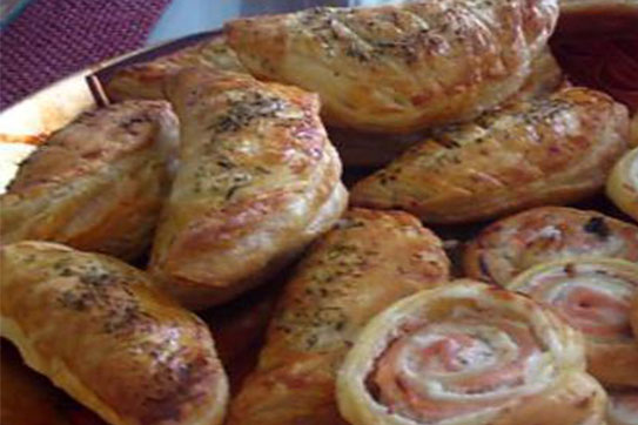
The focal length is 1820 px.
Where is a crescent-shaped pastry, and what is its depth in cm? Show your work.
Location: (505, 160)
Endpoints: (353, 202), (625, 127)
Size in pixels = sqrt((625 - 353)**2 + (202 - 127)**2) = 282 px
Physical size ~ 9.0 cm
Depth = focal length * physical size / size in pixels = 1820 * 9.0 / 282 = 58.1 cm
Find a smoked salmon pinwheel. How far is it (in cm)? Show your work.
Location: (467, 377)
Endpoints: (337, 382), (591, 377)
Size in pixels = sqrt((591 - 337)**2 + (382 - 377)**2) = 254 px
Physical size ~ 6.5 cm
Depth = focal length * physical size / size in pixels = 1820 * 6.5 / 254 = 46.6 cm
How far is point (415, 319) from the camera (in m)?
0.489
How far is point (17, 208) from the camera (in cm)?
53.7
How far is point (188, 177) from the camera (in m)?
0.530
